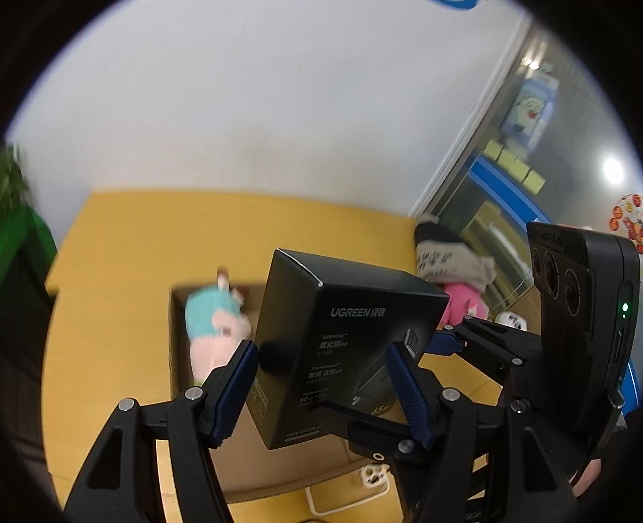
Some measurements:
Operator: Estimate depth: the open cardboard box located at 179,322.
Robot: The camera is separated from the open cardboard box located at 179,322 by 39.6 centimeters.
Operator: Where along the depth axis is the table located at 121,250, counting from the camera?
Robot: From where the picture was taken, the table located at 121,250 is about 46.0 centimeters away.
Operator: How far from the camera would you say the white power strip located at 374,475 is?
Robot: The white power strip located at 374,475 appears at a camera distance of 33.4 centimeters.
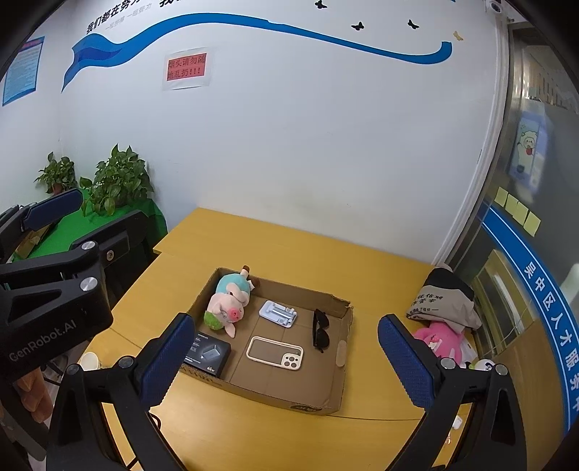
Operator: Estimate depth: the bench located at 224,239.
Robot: The camera is separated from the bench located at 224,239 by 95.7 centimeters.
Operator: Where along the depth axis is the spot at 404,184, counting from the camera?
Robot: From where the picture was taken, the spot at 404,184 is about 84.9 centimeters away.
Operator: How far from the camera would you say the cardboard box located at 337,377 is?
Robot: The cardboard box located at 337,377 appears at a camera distance of 50.2 centimeters.
